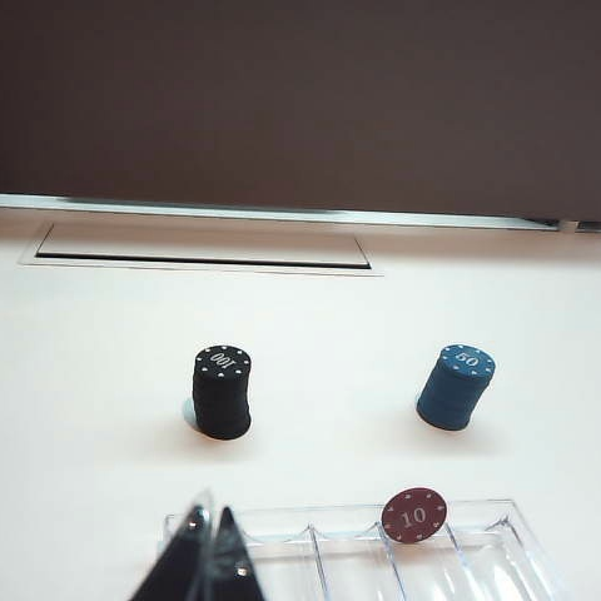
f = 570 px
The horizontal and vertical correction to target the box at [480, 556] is 13 centimeters to the right and 21 centimeters down.
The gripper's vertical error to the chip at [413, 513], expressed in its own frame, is 18 centimeters down.
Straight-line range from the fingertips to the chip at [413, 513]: 26 centimeters.
